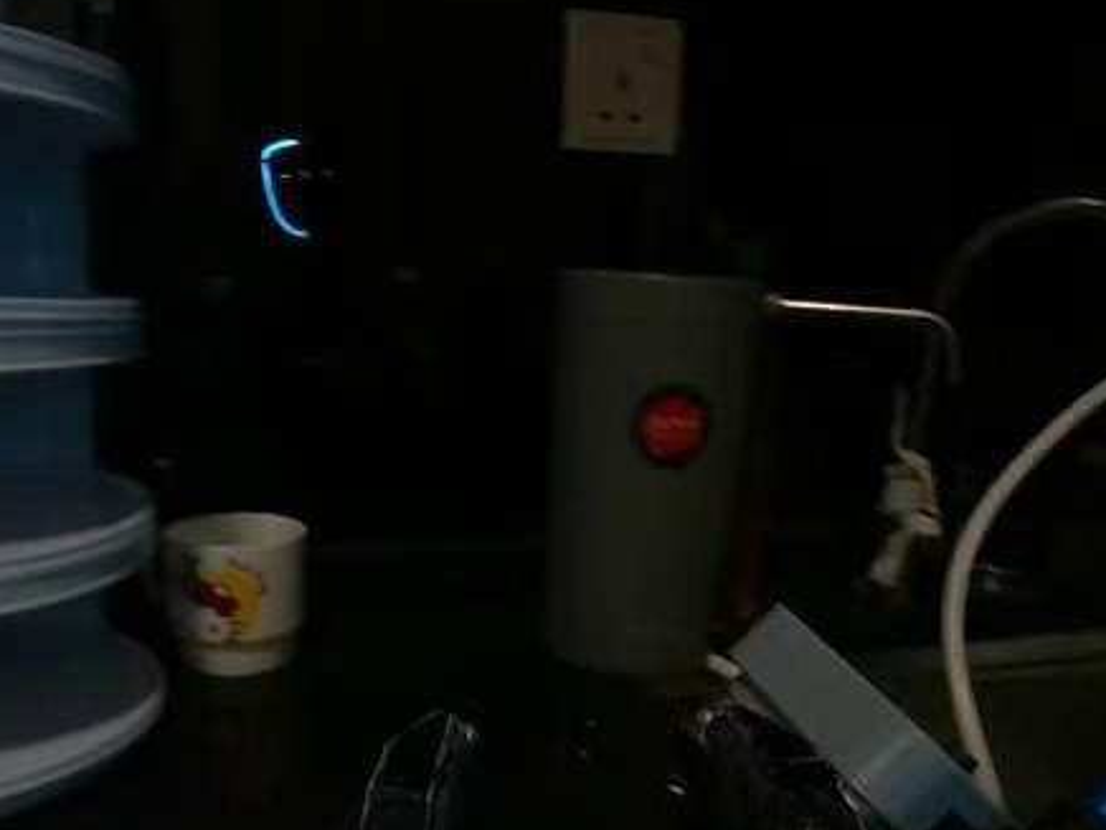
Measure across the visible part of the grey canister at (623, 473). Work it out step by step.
Actual size ≈ 11.5 cm
Opposite edges: (550, 469), (738, 480)
Size in the image = √((738 - 550)² + (480 - 469)²) = 188 px
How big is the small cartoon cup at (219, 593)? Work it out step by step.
Actual size ≈ 7.6 cm
Opposite edges: (166, 593), (300, 593)
Size in the image = 300 - 166 = 134 px
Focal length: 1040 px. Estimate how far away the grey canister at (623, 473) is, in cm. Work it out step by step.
Depth = focal length × actual size / size in the image = 1040 × 11.5 / 188 = 63.6 cm
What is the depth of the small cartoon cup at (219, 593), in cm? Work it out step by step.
Depth = focal length × actual size / size in the image = 1040 × 7.6 / 134 = 59.0 cm
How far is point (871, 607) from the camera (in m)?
0.776
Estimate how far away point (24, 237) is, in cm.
54.0
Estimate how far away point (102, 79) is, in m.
0.435
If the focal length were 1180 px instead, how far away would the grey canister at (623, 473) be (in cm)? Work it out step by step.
Depth = focal length × actual size / size in the image = 1180 × 11.5 / 188 = 72.2 cm
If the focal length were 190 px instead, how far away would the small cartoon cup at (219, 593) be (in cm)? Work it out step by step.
Depth = focal length × actual size / size in the image = 190 × 7.6 / 134 = 10.8 cm
